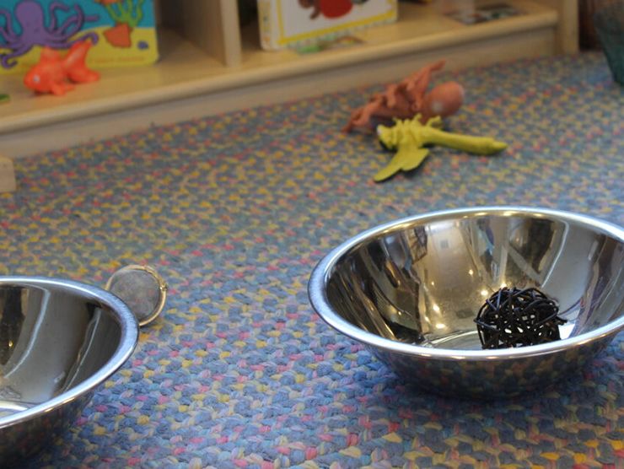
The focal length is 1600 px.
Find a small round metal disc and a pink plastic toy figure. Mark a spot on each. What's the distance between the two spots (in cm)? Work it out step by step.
Small round metal disc: at (139, 291), depth ≈ 134.0 cm
Pink plastic toy figure: at (411, 99), depth ≈ 172.0 cm
Gap across the image ≈ 31.7 cm
Depth gap = 172.0 - 134.0 = 38.0 cm
Distance = √(gap across the image² + depth gap²) = √(31.7² + 38.0²) = 49.5 cm
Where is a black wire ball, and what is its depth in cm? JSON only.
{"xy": [518, 319], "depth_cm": 120.0}
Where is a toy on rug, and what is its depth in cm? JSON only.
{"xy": [422, 137], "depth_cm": 166.4}
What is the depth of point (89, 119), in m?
1.73
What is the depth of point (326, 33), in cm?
189.1
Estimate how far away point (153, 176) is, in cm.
164.4
